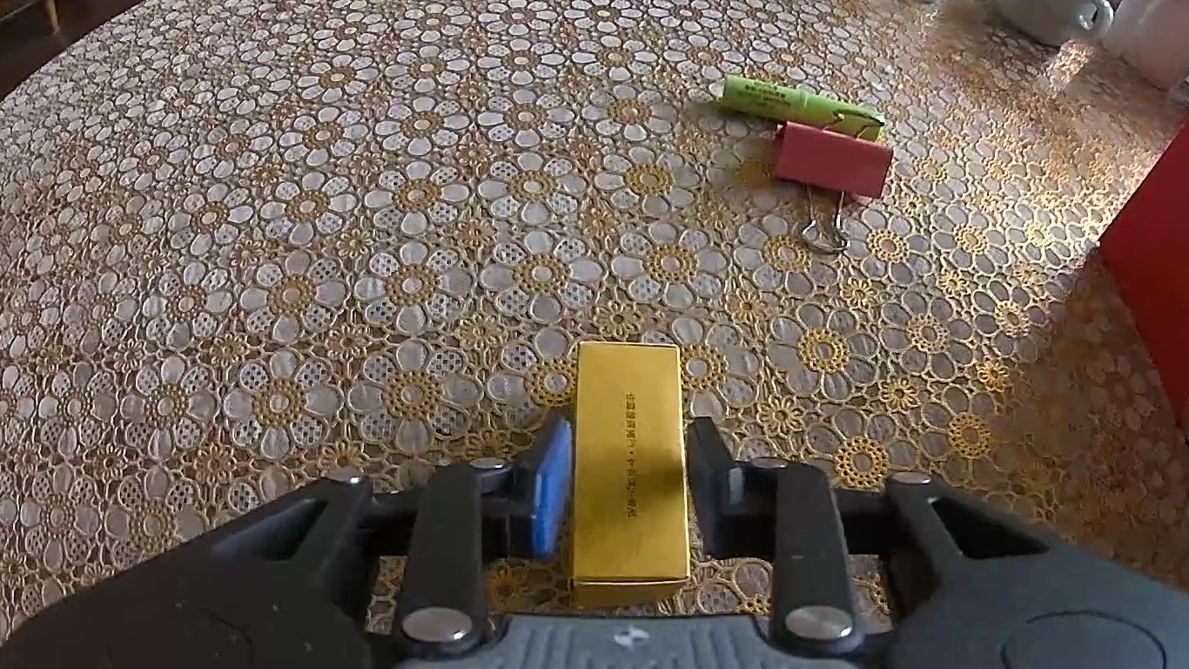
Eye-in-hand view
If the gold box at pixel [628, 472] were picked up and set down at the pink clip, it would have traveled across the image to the right.
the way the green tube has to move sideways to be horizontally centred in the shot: left.
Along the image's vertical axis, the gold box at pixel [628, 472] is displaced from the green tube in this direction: down.
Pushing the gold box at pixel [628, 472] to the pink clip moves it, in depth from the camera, farther
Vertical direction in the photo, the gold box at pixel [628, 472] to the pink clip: up.
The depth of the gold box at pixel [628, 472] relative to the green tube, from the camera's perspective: closer.
